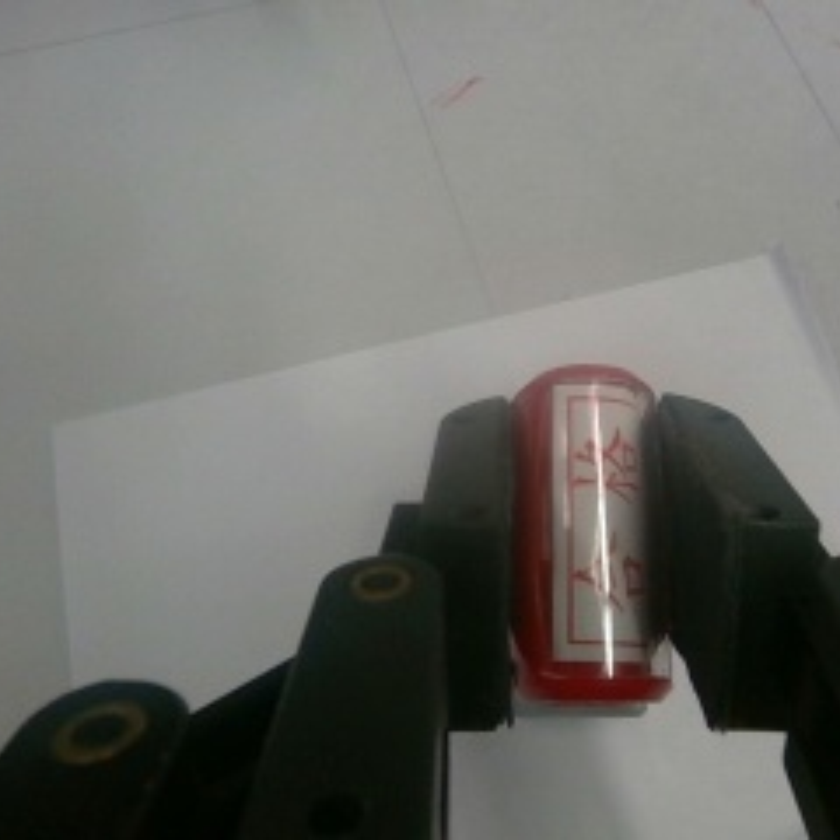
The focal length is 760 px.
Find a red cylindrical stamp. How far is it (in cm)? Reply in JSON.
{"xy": [593, 652], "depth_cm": 8.3}
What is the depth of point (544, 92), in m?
0.179
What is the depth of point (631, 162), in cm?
17.3
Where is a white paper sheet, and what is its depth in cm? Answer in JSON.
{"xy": [232, 481], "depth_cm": 14.2}
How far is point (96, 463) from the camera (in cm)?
14.2
